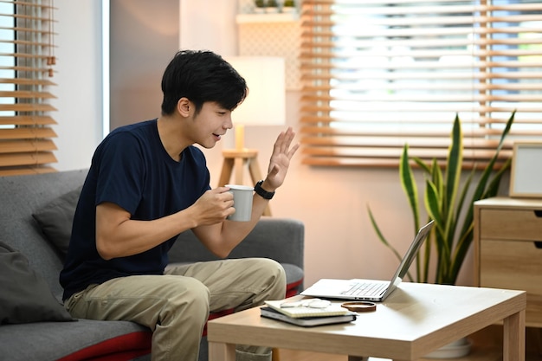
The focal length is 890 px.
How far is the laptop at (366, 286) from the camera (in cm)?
252.3
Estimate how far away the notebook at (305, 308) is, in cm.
212.1
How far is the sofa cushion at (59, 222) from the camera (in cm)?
309.2
